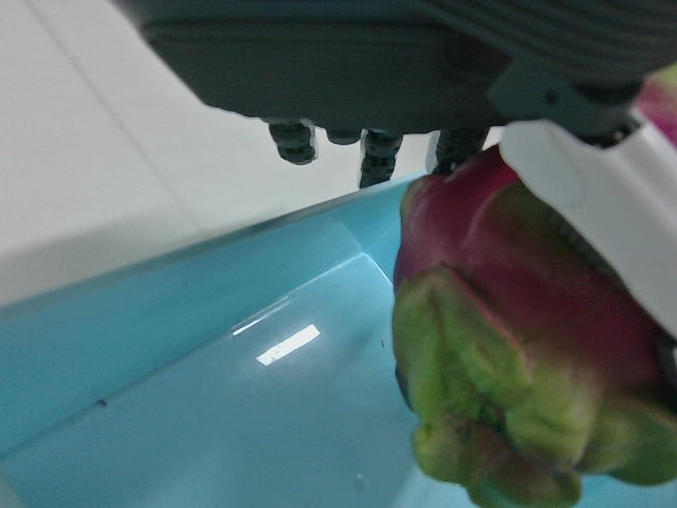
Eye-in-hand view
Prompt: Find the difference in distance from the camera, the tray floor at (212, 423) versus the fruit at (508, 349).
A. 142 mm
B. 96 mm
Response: A. 142 mm

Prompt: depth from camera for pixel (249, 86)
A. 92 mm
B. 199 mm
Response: A. 92 mm

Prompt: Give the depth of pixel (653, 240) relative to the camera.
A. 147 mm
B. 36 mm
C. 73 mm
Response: C. 73 mm

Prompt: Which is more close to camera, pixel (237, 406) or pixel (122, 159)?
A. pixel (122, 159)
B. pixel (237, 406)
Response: B. pixel (237, 406)

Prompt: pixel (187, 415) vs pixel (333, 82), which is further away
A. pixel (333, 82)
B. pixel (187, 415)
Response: B. pixel (187, 415)

